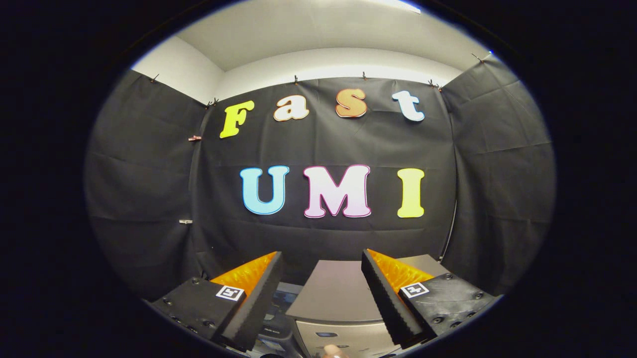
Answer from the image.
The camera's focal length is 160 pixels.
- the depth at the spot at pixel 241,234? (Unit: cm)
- 90.5 centimetres
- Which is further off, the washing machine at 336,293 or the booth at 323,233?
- the booth
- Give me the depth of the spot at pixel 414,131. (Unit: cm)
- 85.1 centimetres
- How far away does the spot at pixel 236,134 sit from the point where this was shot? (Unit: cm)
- 101.1 centimetres
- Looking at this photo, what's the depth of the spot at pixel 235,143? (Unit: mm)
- 999 millimetres
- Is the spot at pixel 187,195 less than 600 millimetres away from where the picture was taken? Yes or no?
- no
